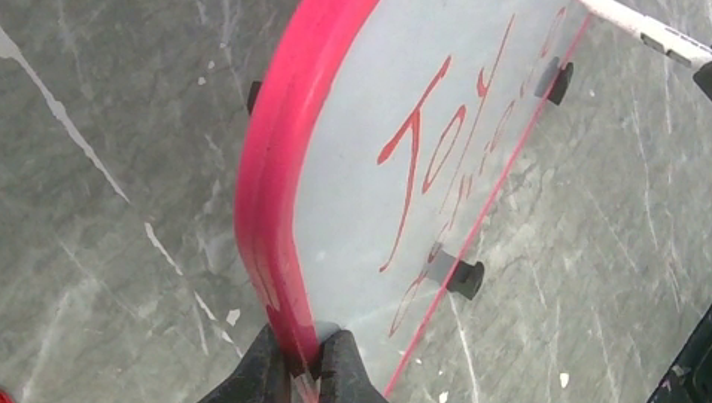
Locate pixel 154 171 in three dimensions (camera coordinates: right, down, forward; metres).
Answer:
(-0.098, -0.014, 0.311)

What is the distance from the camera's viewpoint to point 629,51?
53.7 centimetres

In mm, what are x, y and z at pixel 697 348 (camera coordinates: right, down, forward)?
(278, 120, 519)

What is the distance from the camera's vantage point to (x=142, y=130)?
0.312 metres

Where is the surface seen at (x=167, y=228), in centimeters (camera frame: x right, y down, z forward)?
(-9.2, 1.3, 31.0)

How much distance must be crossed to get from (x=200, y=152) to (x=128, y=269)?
0.228 feet

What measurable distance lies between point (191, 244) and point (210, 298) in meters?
0.028

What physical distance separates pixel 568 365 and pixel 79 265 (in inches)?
12.79

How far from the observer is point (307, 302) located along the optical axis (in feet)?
0.390

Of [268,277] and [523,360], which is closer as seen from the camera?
[268,277]

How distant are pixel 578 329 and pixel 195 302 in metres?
0.277

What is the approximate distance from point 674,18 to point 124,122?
1.605 feet

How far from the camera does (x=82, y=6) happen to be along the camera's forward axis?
1.008 ft

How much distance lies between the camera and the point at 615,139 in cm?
50.9

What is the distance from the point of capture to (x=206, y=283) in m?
0.315

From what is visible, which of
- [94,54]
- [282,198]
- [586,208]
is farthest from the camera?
[586,208]

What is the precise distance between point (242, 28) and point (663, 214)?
37.1cm

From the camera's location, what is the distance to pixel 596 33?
517 millimetres

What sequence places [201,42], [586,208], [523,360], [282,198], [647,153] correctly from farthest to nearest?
[647,153], [586,208], [523,360], [201,42], [282,198]

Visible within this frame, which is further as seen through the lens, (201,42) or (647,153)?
(647,153)

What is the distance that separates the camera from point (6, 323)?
10.45 inches

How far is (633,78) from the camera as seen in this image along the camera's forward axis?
1.753 feet

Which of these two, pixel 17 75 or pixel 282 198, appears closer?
pixel 282 198
